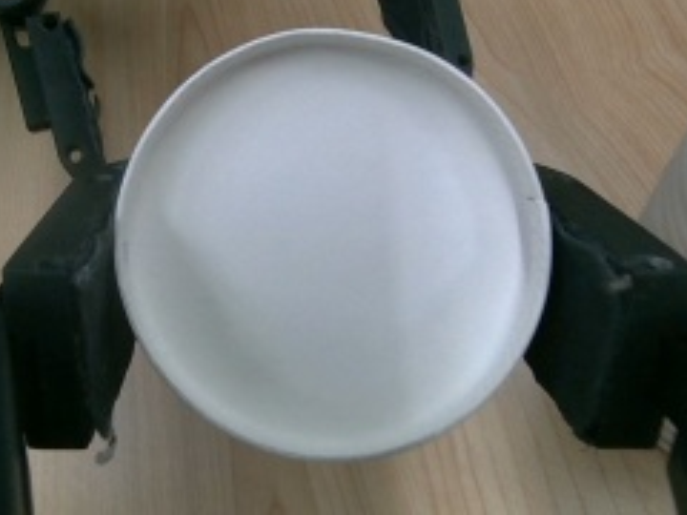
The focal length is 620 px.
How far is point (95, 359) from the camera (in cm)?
7.4
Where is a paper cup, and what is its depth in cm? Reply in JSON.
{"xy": [333, 233], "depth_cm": 8.1}
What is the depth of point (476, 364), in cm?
7.7
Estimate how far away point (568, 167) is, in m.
0.227
